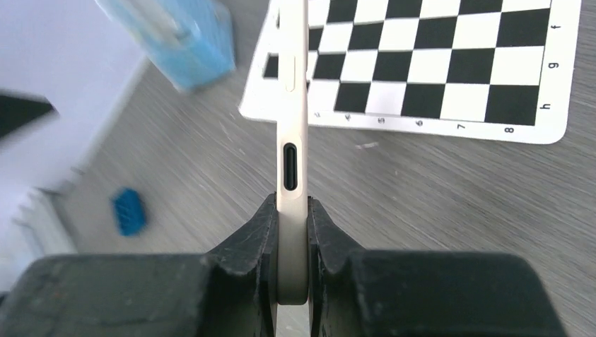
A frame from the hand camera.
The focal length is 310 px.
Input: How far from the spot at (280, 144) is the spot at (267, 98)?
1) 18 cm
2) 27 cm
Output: 2)
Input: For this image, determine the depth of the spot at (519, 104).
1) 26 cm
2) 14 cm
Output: 1)
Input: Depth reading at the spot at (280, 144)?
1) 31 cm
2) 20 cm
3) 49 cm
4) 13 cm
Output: 4)
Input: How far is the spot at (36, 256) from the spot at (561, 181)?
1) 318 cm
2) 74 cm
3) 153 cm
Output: 2)
